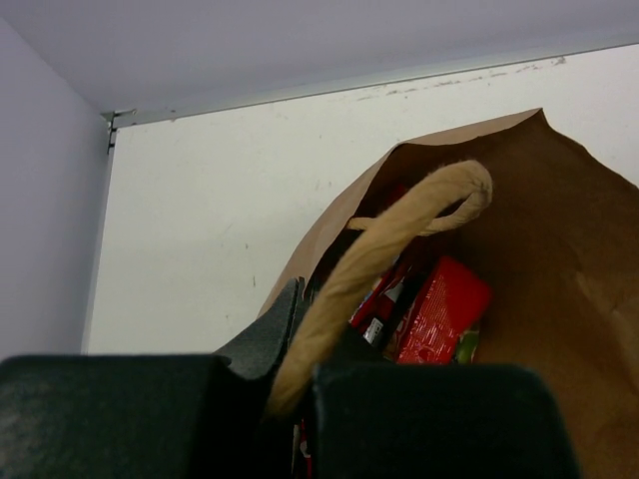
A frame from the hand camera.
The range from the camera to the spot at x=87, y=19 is 469 mm.
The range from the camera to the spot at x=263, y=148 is 543 mm.
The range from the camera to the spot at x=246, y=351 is 76 mm.
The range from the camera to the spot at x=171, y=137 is 573 mm.
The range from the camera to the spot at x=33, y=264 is 454 mm.
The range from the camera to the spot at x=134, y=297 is 487 mm.
